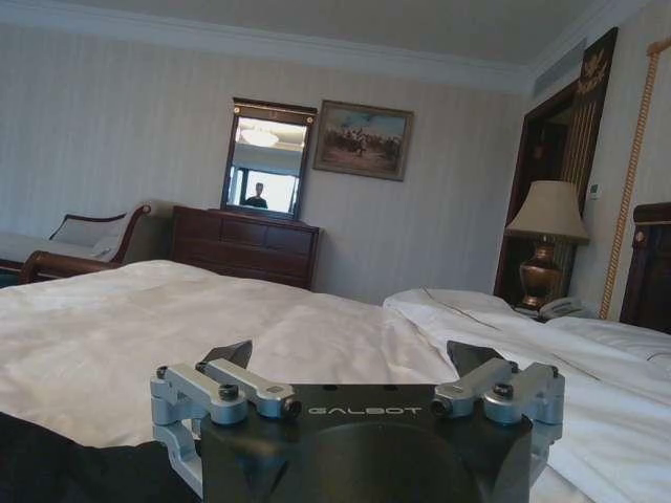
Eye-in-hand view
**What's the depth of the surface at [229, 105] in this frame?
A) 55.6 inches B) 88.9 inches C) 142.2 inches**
C

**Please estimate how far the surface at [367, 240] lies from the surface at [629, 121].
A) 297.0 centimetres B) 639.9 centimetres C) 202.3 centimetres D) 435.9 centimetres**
C

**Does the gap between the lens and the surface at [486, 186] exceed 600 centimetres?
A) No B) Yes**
A

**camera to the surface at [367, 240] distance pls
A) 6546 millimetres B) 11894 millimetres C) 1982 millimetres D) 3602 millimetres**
D

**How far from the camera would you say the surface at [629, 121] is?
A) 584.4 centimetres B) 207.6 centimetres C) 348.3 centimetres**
B

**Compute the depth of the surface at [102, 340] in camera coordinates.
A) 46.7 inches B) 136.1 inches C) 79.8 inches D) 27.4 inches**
D

